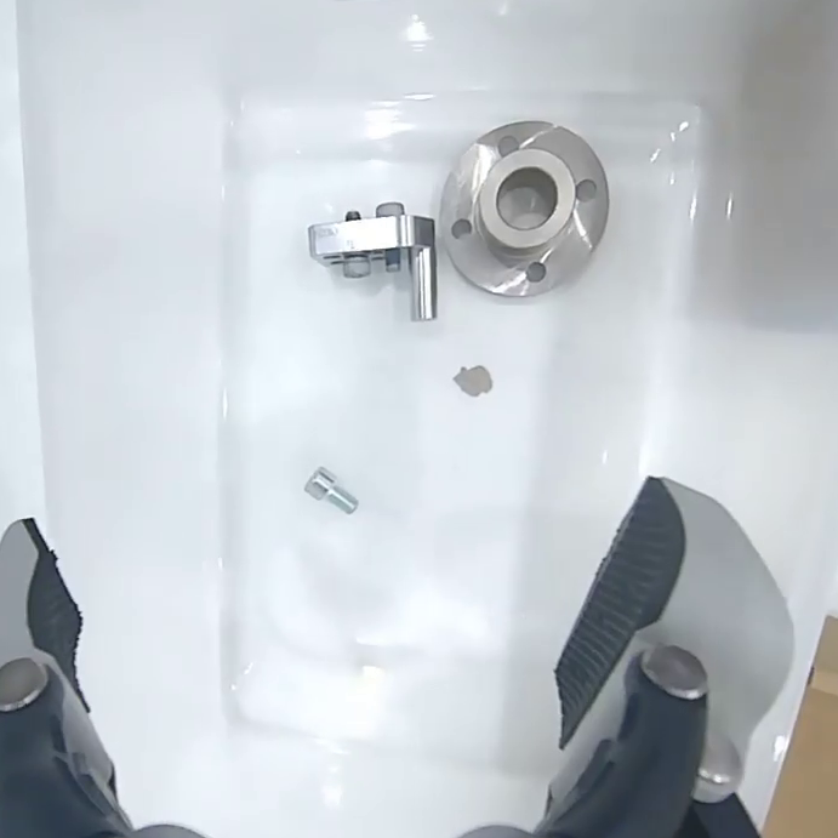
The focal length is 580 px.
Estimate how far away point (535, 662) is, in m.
0.246
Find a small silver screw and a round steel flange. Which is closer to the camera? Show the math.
Small silver screw: pixel (324, 485), depth ≈ 24.2 cm
Round steel flange: pixel (524, 205), depth ≈ 20.1 cm
Compare the depths: 20.1 < 24.2
Closer: round steel flange
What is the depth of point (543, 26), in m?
0.179
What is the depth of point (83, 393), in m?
0.257
